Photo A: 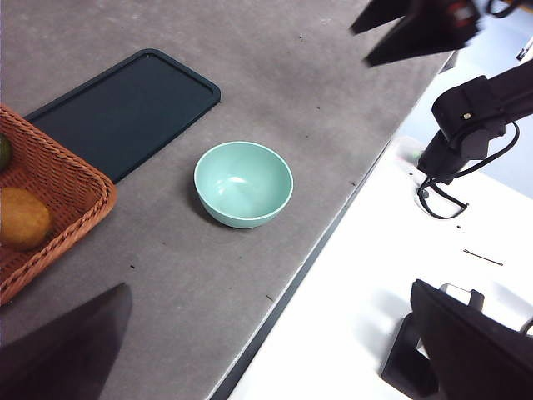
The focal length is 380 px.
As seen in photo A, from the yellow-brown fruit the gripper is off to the right.
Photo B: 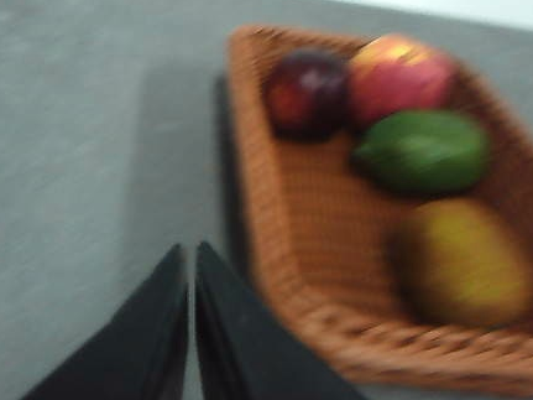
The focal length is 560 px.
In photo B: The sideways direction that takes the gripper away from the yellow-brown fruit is left.
